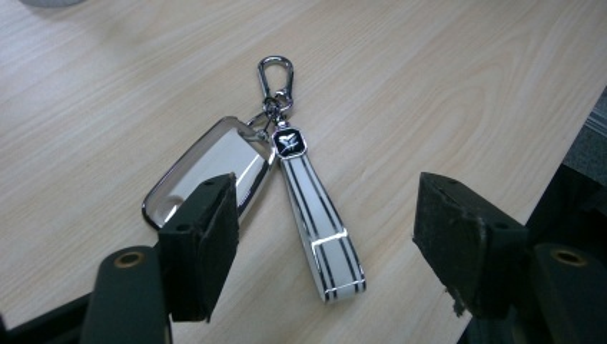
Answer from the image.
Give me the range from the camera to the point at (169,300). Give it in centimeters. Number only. 7.1
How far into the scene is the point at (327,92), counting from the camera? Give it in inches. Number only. 7.4
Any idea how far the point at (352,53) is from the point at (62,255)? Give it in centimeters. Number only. 19.4
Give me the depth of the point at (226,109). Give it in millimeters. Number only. 178
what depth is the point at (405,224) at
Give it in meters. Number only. 0.154
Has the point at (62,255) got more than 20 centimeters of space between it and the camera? nope
